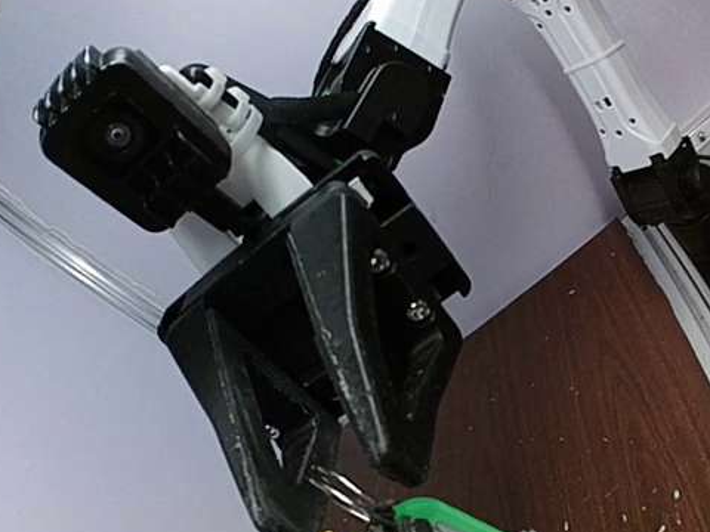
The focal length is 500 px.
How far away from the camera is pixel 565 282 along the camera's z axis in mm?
622

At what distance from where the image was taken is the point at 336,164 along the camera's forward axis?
9.24 inches

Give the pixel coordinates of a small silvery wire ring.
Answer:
[336,485]

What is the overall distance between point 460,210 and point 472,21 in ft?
0.84

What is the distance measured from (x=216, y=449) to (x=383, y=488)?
31.3 centimetres

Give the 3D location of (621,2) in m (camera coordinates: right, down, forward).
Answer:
(0.317, -0.327, 0.487)

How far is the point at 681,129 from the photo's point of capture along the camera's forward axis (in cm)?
55.3

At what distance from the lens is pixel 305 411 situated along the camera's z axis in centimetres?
15.6

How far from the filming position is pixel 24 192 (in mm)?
779

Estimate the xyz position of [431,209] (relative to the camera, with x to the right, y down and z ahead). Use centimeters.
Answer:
(10.3, -7.8, 67.0)

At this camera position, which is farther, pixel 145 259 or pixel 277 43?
pixel 145 259

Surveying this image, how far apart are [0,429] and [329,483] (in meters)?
0.71

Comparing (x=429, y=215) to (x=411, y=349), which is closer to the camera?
(x=411, y=349)

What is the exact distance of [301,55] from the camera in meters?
0.60

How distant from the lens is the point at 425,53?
0.26 m

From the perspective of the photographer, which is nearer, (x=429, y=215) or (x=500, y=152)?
(x=500, y=152)

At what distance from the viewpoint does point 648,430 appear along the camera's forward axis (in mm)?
389

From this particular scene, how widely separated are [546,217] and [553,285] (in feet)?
0.31
